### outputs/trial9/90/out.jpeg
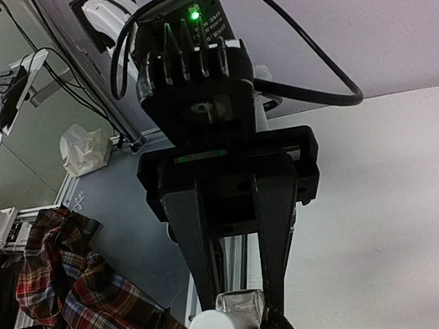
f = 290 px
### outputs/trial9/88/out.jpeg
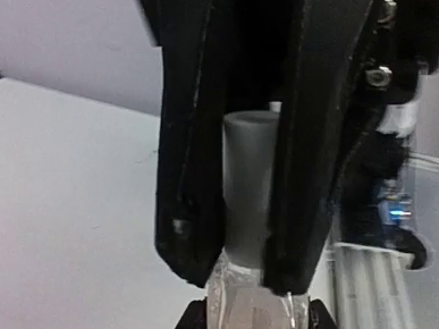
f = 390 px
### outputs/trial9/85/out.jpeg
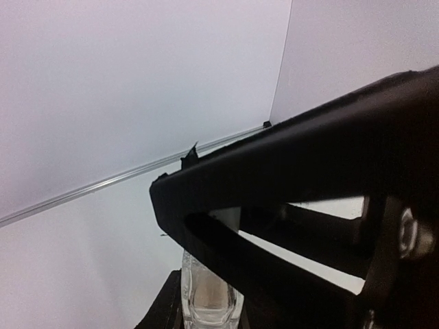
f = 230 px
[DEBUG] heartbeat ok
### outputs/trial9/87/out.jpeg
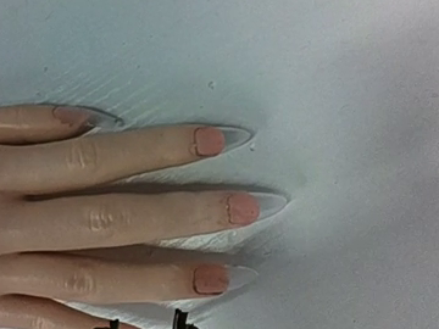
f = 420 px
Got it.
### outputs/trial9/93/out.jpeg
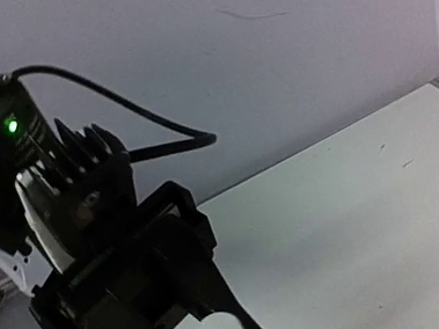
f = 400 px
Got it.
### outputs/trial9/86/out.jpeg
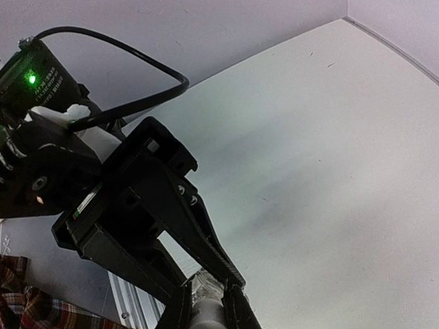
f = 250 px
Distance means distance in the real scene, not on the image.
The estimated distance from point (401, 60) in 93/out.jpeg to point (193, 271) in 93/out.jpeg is 70.5 centimetres.
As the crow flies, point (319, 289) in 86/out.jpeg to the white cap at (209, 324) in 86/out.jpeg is 31.0 centimetres.
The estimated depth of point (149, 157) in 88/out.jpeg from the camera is 63.1 centimetres.
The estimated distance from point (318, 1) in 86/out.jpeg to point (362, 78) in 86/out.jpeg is 28.7 centimetres.
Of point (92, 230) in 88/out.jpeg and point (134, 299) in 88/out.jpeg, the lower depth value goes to point (134, 299) in 88/out.jpeg.
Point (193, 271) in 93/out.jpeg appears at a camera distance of 17.4 centimetres.
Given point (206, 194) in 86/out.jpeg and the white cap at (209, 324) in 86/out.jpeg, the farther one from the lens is point (206, 194) in 86/out.jpeg.
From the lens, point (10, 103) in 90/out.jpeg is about 41.7 centimetres away.
